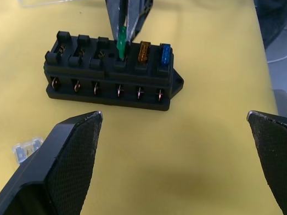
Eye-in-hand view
Of the point at (267, 178) and the fuse box at (111, 75), the more remote from the camera is the fuse box at (111, 75).
Of the two, the green fuse at (120, 42) and the point at (251, 36), the one nearest the camera is the green fuse at (120, 42).
Looking at the point at (182, 194) and the point at (78, 175), what sits nearer the lens is the point at (78, 175).
Measured point to point, the green fuse at (120, 42) and the fuse box at (111, 75) are 2.3 cm apart.
The range from the camera to the point at (256, 117) is 9.3 cm.
In camera coordinates, the point at (166, 94) has a depth of 15.8 cm.
The camera is separated from the point at (193, 131) by 15.9 cm.
Between the point at (256, 117) and the point at (78, 175), the distance is 7.7 cm.
